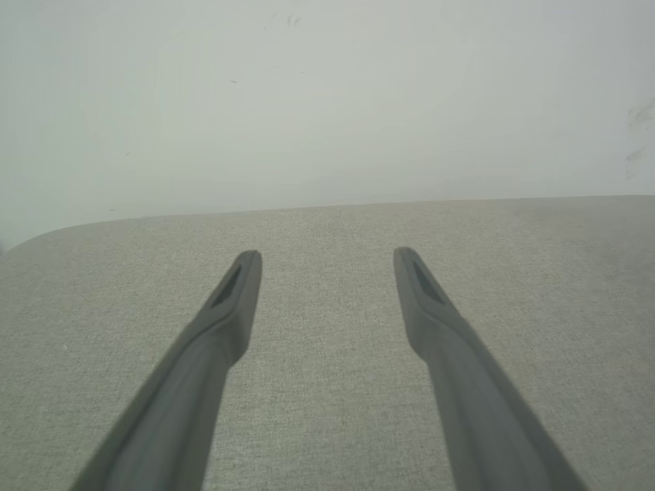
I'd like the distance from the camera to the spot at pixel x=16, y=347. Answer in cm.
27.3 centimeters

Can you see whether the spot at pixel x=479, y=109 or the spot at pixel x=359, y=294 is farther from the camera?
The spot at pixel x=479, y=109

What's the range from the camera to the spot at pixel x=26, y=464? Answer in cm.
19.5 centimeters

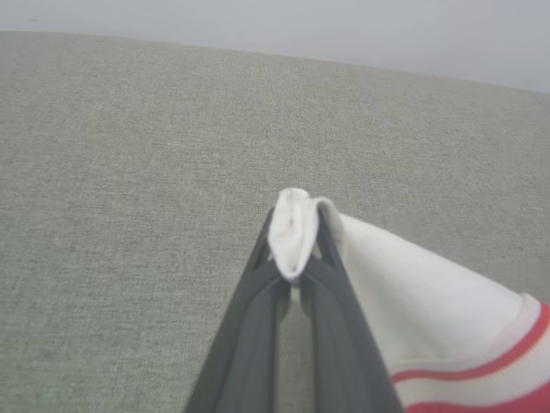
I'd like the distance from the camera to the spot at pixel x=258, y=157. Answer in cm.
23.8 centimeters

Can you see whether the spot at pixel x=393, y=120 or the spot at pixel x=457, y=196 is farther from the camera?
The spot at pixel x=393, y=120

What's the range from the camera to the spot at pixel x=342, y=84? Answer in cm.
33.0 centimeters

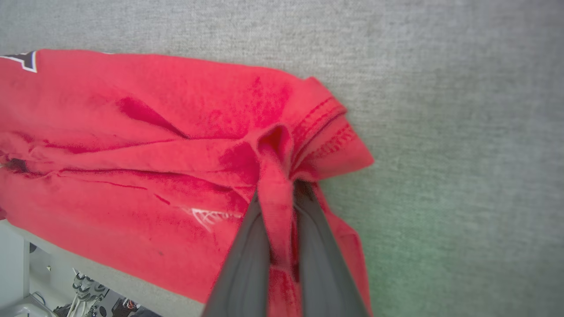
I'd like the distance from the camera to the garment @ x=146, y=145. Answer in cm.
11.6 centimeters

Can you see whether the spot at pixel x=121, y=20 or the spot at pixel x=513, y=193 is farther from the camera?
The spot at pixel x=121, y=20

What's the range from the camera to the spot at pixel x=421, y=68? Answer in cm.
8.1 centimeters

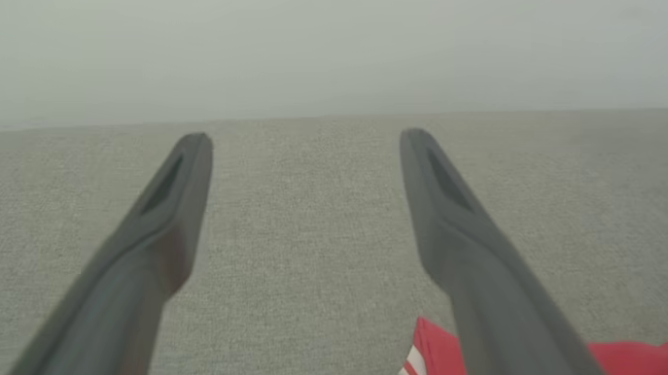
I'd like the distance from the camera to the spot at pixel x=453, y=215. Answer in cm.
8.3 centimeters

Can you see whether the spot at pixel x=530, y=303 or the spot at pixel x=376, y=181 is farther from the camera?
The spot at pixel x=376, y=181

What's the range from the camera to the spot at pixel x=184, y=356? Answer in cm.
26.7 centimeters

